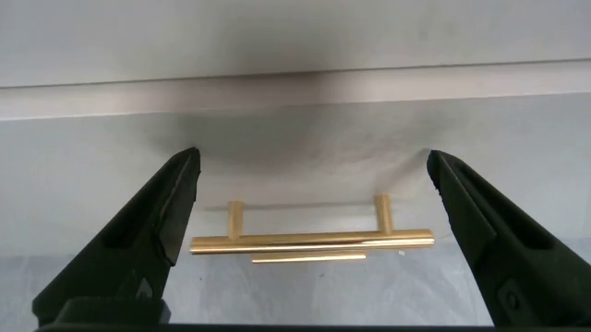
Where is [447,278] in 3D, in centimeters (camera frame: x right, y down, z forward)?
(31.0, 22.9, 60.2)

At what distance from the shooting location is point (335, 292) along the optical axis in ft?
1.988

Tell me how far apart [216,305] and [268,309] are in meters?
0.108

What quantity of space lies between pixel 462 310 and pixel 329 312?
0.848 feet

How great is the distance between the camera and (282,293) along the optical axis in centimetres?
61.2

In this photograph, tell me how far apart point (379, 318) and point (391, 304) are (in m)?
0.038

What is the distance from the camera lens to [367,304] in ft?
1.947

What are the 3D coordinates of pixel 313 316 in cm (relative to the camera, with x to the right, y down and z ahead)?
(3.8, 29.8, 59.0)

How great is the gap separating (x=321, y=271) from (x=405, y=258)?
17.7 centimetres

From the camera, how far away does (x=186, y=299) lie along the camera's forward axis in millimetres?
624

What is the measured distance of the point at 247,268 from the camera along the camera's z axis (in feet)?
2.096

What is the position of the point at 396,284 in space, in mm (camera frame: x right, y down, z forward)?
(207, 240, 604)

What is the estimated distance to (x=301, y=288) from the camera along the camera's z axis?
615mm

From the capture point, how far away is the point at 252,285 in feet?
2.047

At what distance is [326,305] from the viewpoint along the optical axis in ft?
1.961

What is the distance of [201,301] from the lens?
2.033 feet
